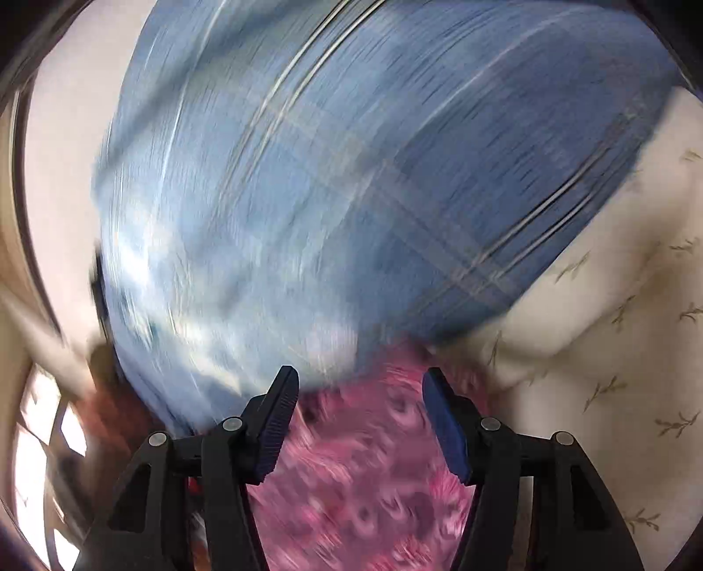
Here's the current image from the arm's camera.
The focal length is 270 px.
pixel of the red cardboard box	Not visible.
